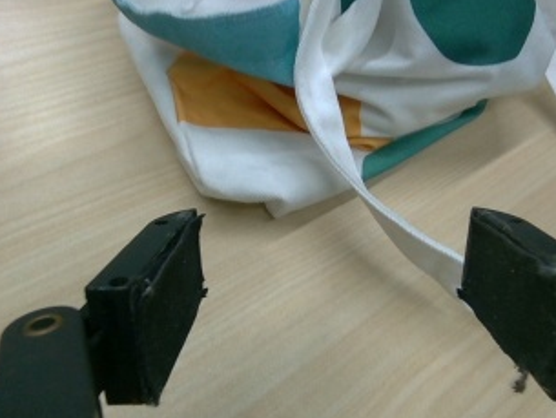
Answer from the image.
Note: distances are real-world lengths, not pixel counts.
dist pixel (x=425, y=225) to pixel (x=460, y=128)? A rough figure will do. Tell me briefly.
Estimated: 4 inches.

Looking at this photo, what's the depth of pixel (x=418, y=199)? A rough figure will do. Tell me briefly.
Depth: 8 inches.

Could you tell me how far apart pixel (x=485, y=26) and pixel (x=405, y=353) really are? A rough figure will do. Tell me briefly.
About 7 inches, straight-line.

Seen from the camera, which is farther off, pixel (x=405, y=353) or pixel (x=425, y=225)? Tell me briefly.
Pixel (x=425, y=225) lies farther out.

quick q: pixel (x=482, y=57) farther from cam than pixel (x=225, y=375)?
yep

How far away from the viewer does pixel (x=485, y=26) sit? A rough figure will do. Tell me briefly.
Its depth is about 8 inches.

